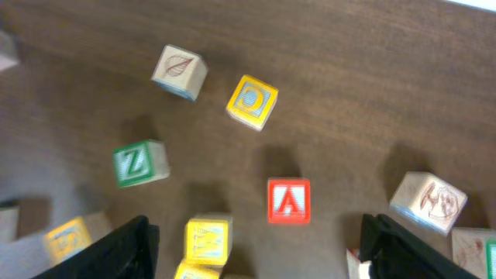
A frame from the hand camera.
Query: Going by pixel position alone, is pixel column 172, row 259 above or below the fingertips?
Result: Pixel column 172, row 259 appears below the fingertips in the frame.
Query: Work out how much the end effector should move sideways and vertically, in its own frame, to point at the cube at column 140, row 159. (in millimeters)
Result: It's 83 millimeters left and 25 millimeters down in the gripper's frame.
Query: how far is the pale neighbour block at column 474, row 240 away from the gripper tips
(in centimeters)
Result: Estimated at 19.4 centimeters.
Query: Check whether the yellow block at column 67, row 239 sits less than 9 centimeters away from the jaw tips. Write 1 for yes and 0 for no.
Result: 0
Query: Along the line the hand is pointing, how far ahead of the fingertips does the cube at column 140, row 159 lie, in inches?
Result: About 3.9 inches.
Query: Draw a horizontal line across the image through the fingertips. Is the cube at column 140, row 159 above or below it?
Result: The cube at column 140, row 159 appears above the fingertips in the image.
